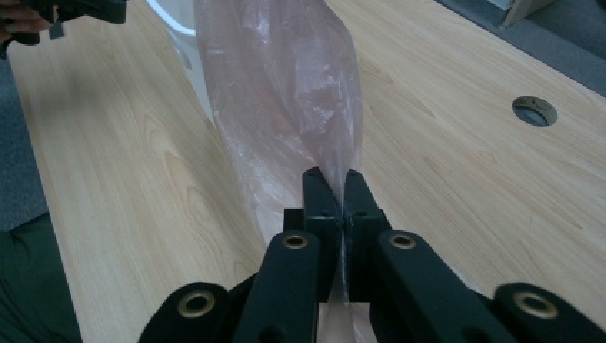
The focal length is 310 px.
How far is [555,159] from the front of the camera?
0.331 metres

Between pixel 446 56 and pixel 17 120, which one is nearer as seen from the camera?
pixel 446 56

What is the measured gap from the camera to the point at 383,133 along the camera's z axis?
1.170 feet

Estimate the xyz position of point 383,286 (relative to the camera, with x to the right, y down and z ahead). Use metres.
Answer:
(0.018, 0.025, 0.067)

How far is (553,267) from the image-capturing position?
27.1 centimetres

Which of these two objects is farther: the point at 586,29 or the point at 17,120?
the point at 586,29

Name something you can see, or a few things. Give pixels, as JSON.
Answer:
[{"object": "bag", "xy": [286, 92]}]

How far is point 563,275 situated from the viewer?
0.267 meters

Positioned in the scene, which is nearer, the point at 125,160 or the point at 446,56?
the point at 125,160

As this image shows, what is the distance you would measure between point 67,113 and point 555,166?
0.574 meters

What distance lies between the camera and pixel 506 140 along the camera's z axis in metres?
0.346

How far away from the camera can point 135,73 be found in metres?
0.428

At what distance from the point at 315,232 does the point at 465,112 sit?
358 millimetres

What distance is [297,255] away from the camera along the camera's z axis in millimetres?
66

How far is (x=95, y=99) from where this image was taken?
1.325 feet

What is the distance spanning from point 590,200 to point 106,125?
0.537 metres

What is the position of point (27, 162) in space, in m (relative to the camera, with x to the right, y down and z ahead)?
(-0.971, -0.032, 1.091)

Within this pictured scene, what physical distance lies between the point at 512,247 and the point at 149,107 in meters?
0.428
